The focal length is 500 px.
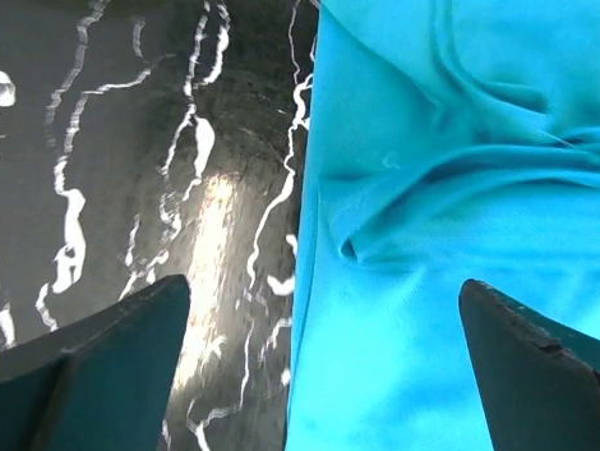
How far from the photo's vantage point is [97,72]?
0.782 ft

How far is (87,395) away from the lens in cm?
9.1

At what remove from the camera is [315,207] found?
224 mm

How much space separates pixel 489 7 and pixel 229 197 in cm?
14.2

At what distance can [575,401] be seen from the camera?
3.10 inches

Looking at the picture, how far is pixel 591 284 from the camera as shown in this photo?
8.47 inches

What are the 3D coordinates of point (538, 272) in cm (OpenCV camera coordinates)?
(10.4, 2.1, 21.1)

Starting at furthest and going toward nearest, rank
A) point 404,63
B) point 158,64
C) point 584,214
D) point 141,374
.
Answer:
point 158,64, point 404,63, point 584,214, point 141,374

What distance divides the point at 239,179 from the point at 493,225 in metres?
0.117

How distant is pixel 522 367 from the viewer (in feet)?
0.333

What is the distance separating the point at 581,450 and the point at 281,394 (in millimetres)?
193

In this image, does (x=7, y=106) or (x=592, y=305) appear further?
(x=7, y=106)

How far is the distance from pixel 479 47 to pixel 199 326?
0.602 ft

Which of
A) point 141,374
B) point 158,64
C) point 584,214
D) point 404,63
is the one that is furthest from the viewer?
point 158,64

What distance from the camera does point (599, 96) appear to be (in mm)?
200

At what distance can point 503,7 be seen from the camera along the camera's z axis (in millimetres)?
201

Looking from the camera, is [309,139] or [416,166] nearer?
[416,166]

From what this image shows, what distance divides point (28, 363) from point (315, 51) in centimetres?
17.9

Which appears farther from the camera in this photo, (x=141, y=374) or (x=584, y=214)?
(x=584, y=214)

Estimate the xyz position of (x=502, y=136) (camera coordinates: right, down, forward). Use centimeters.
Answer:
(8.4, -3.7, 20.1)

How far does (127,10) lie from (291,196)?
0.372ft

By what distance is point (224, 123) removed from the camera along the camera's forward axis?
0.774 ft

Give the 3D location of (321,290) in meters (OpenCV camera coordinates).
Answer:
(0.010, 0.029, 0.223)
